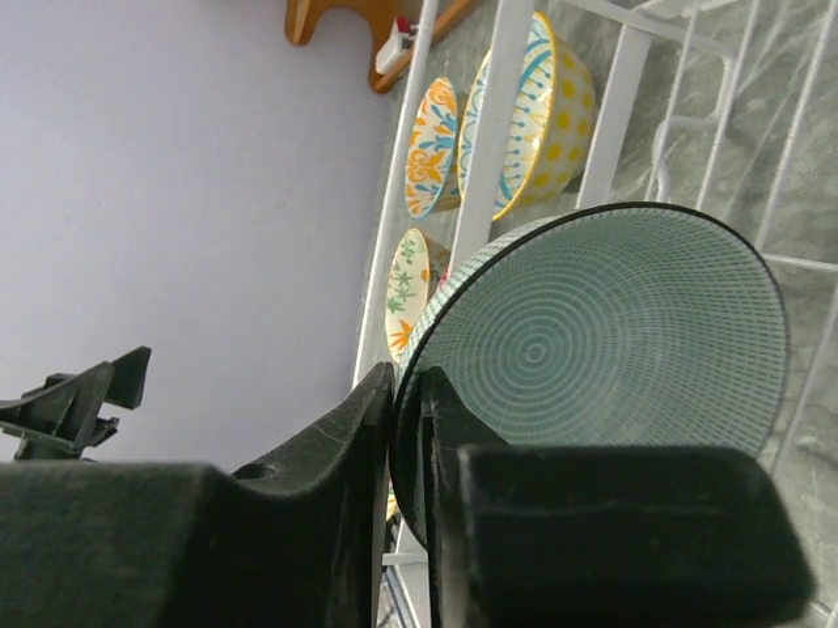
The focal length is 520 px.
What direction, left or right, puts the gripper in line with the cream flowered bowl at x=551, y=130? right
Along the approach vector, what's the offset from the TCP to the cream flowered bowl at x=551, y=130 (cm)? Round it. 16cm
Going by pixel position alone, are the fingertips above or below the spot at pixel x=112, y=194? below
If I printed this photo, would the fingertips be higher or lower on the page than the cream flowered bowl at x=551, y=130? lower
